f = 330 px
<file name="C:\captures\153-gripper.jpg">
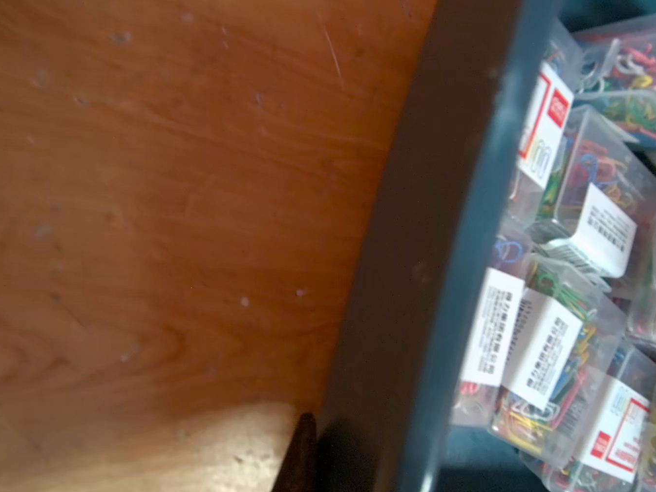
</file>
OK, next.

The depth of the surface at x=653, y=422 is 138 millimeters.
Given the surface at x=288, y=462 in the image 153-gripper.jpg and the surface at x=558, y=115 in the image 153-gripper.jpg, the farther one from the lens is the surface at x=558, y=115 in the image 153-gripper.jpg.
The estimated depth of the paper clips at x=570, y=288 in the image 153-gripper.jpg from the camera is 123 millimeters.
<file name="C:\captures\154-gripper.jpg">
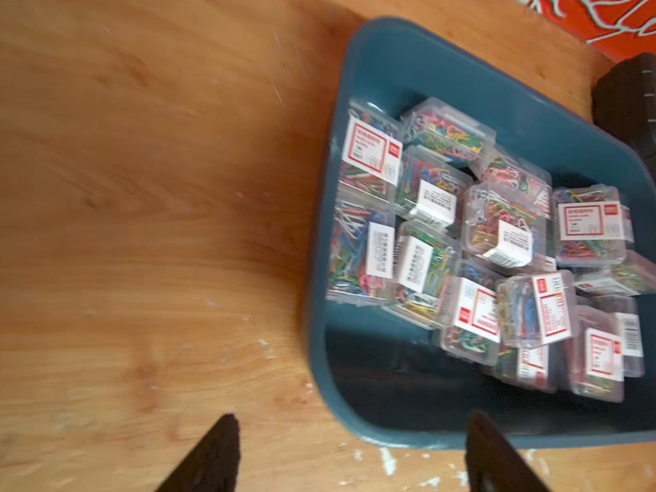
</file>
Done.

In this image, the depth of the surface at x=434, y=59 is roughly 233 millimeters.
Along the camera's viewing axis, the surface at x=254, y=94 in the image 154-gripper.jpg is 244 millimeters out.
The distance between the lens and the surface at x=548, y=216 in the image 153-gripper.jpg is 118 millimeters.
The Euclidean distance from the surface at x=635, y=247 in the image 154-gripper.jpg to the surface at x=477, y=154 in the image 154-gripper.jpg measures 213 millimeters.
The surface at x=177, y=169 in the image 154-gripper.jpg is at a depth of 216 millimeters.
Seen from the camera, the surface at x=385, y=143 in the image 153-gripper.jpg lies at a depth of 118 millimeters.
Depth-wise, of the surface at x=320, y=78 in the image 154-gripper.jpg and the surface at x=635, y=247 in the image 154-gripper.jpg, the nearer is the surface at x=320, y=78 in the image 154-gripper.jpg.
